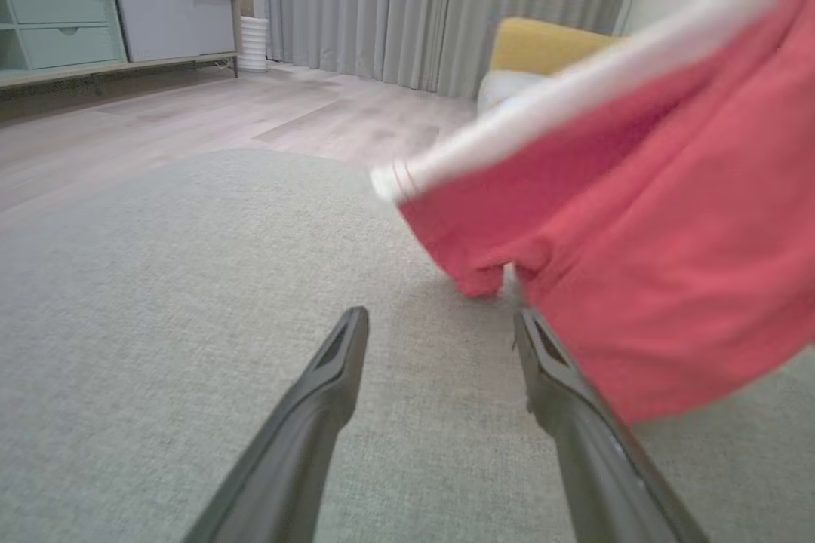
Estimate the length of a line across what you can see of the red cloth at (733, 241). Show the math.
True size ≈ 12.3 cm
Endpoints: (649, 84), (793, 353)
Size in pixels = √((793 - 649)² + (353 - 84)²) = 305 px
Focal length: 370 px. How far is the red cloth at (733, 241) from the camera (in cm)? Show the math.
Distance = focal length × true size / size in pixels = 370 × 12.3 / 305 = 14.9 cm
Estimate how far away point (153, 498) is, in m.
0.13
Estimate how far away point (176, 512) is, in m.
0.13
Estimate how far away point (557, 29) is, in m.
2.42
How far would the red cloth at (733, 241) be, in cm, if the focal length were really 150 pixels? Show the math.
Distance = focal length × true size / size in pixels = 150 × 12.3 / 305 = 6.0 cm
